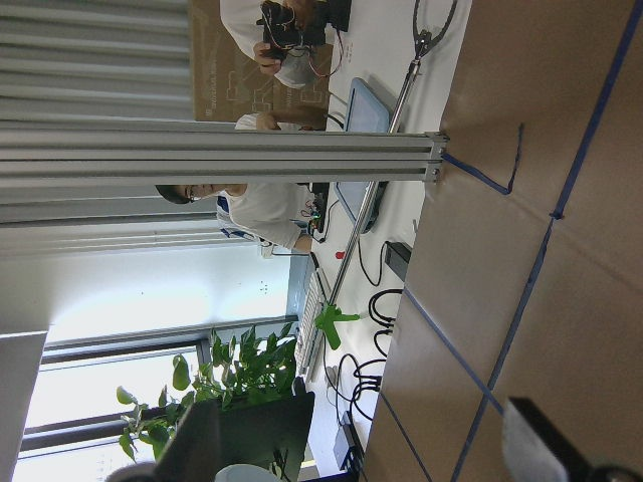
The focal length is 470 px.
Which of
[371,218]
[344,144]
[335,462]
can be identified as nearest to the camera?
[344,144]

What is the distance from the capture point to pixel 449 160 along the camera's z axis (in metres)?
0.64

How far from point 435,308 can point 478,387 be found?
0.13 metres

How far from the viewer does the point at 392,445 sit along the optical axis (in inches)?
34.25

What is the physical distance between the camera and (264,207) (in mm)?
1718

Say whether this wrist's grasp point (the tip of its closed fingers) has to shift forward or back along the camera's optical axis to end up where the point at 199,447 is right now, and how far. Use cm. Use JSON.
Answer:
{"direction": "back", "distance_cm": 3.7}

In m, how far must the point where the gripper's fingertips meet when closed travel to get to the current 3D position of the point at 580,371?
0.40

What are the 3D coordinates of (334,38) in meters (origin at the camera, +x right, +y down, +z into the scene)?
(0.027, -0.530, 1.222)

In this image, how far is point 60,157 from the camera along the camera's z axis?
50.0 centimetres

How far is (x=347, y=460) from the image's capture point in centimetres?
124.2

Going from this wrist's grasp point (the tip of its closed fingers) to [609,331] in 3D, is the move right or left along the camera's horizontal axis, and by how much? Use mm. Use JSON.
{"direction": "right", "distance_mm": 251}

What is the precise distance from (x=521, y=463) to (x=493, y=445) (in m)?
0.53

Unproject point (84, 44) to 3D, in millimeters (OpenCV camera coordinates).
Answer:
(-1499, -1235, 2924)

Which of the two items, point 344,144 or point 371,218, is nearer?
point 344,144

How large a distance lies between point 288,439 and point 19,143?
0.92 meters

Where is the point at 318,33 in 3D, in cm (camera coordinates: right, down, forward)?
(-1.1, -51.6, 116.1)

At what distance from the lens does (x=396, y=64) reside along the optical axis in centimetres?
92.6

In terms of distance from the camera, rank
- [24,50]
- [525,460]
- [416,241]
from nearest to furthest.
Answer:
[525,460] → [416,241] → [24,50]

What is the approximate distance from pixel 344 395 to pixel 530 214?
92.1cm

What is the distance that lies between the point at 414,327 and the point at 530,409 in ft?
2.12

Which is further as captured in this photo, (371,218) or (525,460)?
(371,218)

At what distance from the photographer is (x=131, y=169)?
0.53 m

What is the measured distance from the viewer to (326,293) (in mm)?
1351

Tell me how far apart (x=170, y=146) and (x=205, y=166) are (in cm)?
4.5

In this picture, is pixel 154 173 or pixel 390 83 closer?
pixel 154 173

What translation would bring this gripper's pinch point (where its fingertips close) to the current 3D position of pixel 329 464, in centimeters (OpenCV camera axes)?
(0.5, 63.1, 127.9)

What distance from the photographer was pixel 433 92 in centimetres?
81.0
